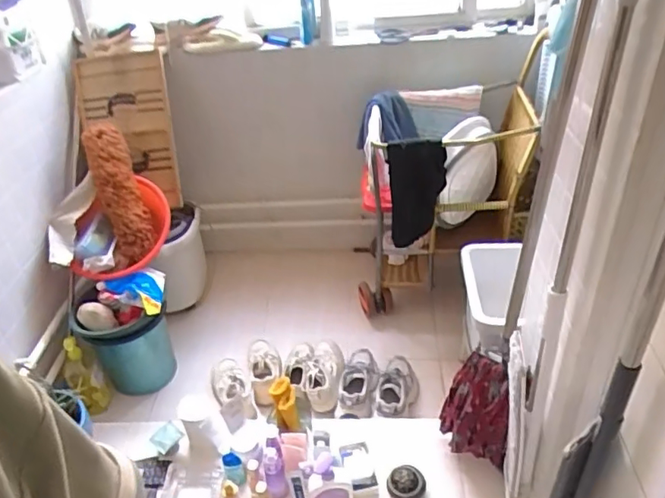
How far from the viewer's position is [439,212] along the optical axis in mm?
1399

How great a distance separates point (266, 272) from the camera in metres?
1.78

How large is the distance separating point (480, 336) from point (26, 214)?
119.6 centimetres

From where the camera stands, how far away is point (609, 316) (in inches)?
34.91

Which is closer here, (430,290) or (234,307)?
(430,290)

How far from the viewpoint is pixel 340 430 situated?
1.35 metres

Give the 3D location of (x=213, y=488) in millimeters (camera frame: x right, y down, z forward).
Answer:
(-272, 548, 1301)

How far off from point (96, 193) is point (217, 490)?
79.1 cm

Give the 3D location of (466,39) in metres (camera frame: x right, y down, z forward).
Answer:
(0.203, -0.317, 0.862)

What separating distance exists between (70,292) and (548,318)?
1.19m

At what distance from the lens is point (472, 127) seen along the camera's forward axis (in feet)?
3.71

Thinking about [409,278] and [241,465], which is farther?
[409,278]

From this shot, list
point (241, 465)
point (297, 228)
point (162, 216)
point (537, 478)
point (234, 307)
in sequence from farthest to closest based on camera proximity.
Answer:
point (234, 307), point (297, 228), point (162, 216), point (241, 465), point (537, 478)

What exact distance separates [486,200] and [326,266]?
532 mm

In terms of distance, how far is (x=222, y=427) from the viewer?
4.389 feet

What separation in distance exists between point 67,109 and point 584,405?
4.888 feet

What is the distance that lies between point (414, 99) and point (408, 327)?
0.74 m

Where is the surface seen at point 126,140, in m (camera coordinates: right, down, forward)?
(-0.528, -0.277, 1.458)

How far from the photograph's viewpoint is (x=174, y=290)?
1.67 m

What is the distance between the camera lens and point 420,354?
163.0 centimetres

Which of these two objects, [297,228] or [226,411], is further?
[297,228]

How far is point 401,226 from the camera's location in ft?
4.62

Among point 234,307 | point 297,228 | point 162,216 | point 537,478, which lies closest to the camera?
point 537,478
